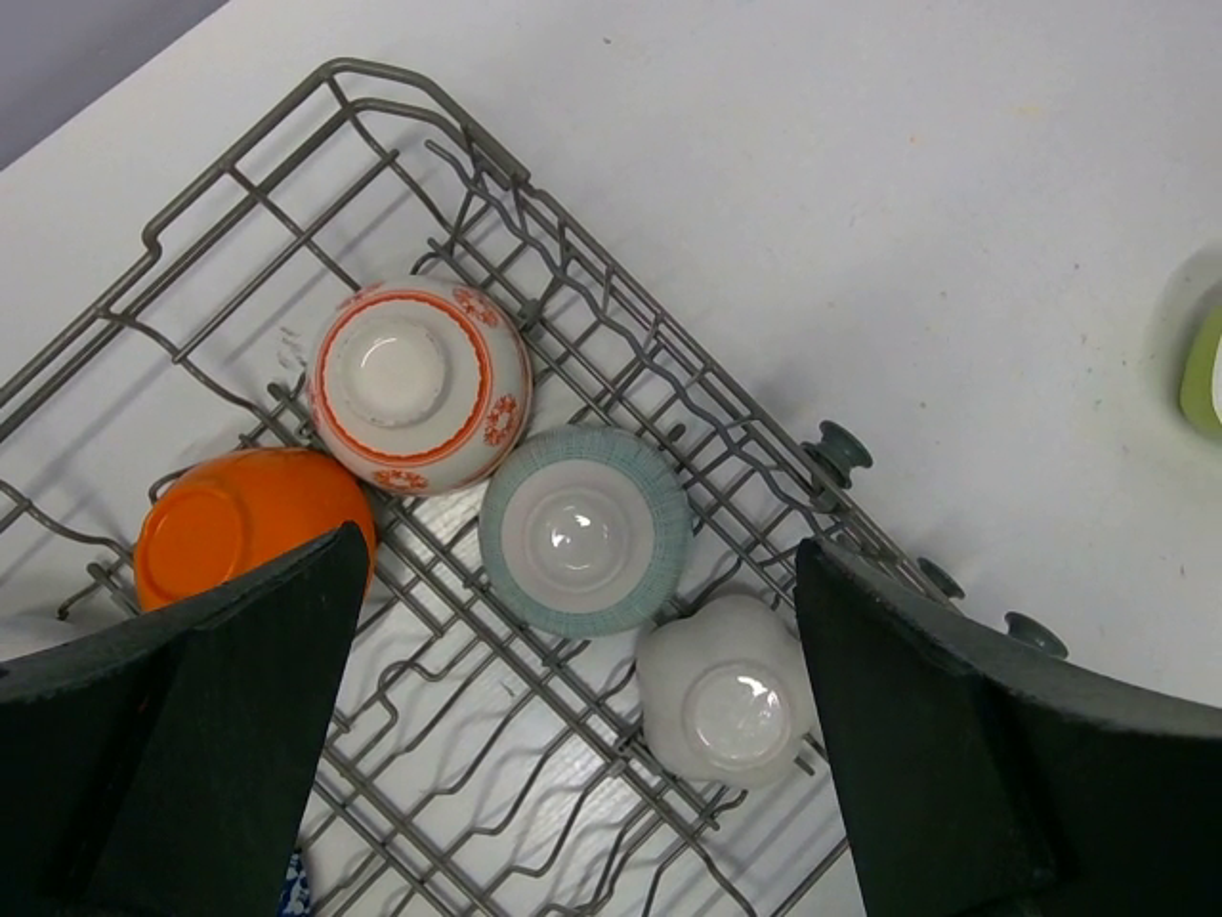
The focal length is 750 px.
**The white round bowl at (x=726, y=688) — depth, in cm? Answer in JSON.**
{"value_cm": 35.7}

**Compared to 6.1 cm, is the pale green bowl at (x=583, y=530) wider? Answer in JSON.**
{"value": true}

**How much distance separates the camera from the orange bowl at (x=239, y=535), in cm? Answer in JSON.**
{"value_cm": 31.9}

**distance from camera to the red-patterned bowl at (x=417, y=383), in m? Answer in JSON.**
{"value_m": 0.331}

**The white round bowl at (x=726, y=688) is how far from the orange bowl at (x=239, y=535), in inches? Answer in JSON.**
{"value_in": 9.1}

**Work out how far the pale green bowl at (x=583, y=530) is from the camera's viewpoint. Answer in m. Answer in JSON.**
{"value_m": 0.337}

